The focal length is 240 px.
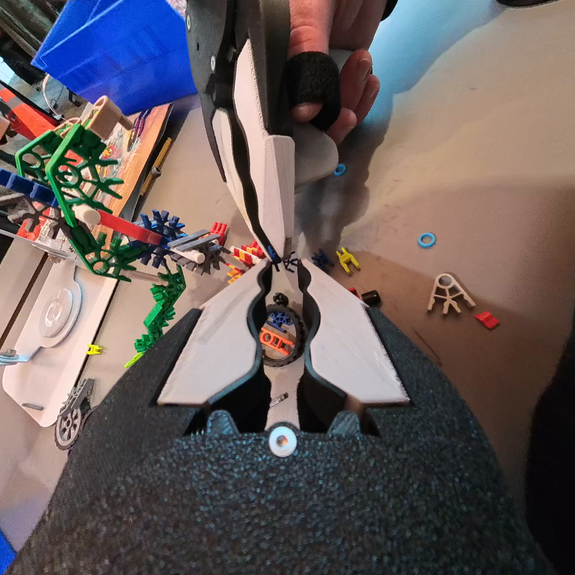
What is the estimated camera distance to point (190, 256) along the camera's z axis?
0.458 ft

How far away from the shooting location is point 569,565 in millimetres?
90

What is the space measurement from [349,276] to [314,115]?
0.098 meters

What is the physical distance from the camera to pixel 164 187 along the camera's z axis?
299 millimetres

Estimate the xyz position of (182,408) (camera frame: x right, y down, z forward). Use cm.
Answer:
(-2.7, 3.1, 6.2)

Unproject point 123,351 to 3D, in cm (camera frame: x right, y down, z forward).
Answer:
(-16.6, 6.5, 24.4)

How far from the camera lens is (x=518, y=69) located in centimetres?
16.1

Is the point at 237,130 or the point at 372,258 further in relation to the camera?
the point at 372,258

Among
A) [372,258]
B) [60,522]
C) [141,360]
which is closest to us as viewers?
[60,522]

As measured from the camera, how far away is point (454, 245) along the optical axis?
0.486ft

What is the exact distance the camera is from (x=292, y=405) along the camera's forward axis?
0.161 metres

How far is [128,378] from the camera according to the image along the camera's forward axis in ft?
0.224

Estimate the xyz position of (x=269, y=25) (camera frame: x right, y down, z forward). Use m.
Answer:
(-0.007, -0.107, 0.098)

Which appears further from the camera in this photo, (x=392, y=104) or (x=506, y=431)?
(x=392, y=104)

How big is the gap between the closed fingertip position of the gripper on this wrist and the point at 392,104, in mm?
163

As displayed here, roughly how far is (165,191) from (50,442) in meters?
0.298

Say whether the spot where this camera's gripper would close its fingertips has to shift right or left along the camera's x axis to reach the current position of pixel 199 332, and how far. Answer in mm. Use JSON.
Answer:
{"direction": "left", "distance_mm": 31}

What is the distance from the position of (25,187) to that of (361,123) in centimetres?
22.1

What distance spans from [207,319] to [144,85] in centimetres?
42.1

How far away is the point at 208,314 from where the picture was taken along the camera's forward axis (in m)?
0.093

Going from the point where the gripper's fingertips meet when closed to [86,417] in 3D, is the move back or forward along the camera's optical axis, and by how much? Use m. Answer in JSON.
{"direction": "forward", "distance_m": 0.073}

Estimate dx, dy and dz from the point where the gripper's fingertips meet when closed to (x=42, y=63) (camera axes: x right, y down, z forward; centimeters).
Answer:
(-34.4, -29.9, 18.7)

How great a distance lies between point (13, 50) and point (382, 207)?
173.65 inches

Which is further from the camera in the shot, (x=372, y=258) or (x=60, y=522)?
(x=372, y=258)

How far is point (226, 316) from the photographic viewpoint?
9.1 cm

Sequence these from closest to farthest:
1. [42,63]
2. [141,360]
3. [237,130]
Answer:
1. [141,360]
2. [237,130]
3. [42,63]

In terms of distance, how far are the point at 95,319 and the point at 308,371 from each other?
30.2 cm
